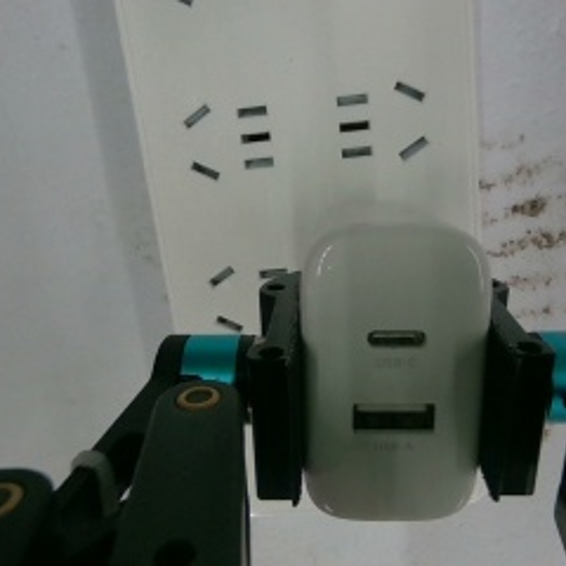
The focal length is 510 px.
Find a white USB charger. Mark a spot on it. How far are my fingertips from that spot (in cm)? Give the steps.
Where the fingertips would meet: pixel (365, 311), depth ≈ 11.2 cm
White USB charger: pixel (392, 369), depth ≈ 8.6 cm
Ahead = object depth − fingertip depth = 8.6 − 11.2 = -2.6 cm
Right of the fingertips ≈ 0.2 cm
Down from the fingertips ≈ 0.8 cm
Total distance = √(ahead² + right² + down²) = √((-2.6)² + 0.2² + 0.8²) = 2.7 cm
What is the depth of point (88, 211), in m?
0.17
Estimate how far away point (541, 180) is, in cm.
15.6
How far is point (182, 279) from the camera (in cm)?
14.1
